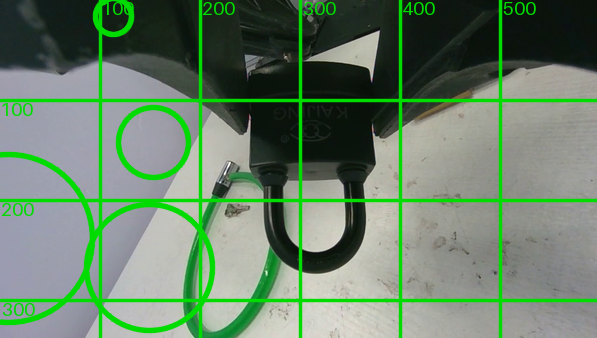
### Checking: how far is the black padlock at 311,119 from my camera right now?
~12.6 centimetres.

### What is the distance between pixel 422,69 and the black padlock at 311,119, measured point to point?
~5.4 centimetres.

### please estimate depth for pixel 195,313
~37.0 centimetres.

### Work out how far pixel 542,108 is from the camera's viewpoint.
~20.5 centimetres.

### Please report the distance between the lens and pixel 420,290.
~20.2 centimetres.

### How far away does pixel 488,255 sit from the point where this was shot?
~18.4 centimetres.

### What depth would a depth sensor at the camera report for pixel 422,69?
~8.1 centimetres.

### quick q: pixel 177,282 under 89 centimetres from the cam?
Yes.

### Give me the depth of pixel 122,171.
~69.4 centimetres.

